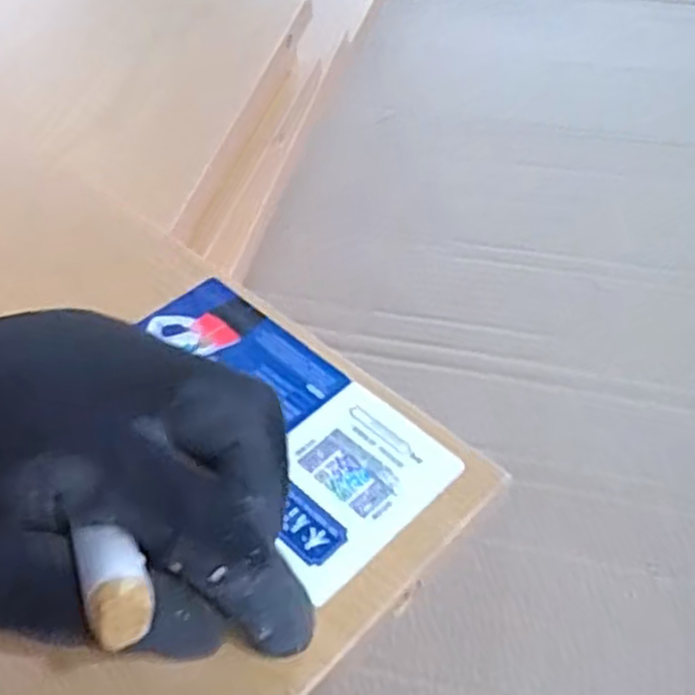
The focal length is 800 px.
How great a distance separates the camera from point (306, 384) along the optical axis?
259mm

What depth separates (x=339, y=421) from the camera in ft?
0.817

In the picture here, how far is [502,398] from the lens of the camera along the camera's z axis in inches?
15.33

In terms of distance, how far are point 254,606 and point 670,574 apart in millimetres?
217

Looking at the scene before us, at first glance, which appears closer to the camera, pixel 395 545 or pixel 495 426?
pixel 395 545

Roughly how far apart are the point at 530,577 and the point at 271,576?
0.175 metres

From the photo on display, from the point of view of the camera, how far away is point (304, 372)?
0.261m

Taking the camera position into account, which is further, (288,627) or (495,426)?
(495,426)

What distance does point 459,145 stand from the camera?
0.536 metres

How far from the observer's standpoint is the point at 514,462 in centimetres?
36.4

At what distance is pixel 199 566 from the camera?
180 millimetres

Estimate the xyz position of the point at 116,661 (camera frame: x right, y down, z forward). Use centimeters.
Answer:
(-5.8, 7.9, 20.1)

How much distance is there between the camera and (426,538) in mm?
223

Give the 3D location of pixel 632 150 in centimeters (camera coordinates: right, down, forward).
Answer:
(18.7, -13.0, 52.9)

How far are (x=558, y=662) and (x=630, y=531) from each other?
0.068 metres

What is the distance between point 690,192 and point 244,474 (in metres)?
0.403

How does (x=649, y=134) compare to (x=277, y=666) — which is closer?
(x=277, y=666)

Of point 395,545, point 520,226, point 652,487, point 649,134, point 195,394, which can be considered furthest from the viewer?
point 649,134

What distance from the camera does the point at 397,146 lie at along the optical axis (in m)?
0.528

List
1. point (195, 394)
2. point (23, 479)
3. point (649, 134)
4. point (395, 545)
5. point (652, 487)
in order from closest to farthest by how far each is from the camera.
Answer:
point (23, 479)
point (195, 394)
point (395, 545)
point (652, 487)
point (649, 134)

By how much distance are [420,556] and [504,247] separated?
0.928 feet

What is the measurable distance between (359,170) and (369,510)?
33.0cm

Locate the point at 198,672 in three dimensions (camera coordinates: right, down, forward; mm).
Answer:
(-37, 81, 198)
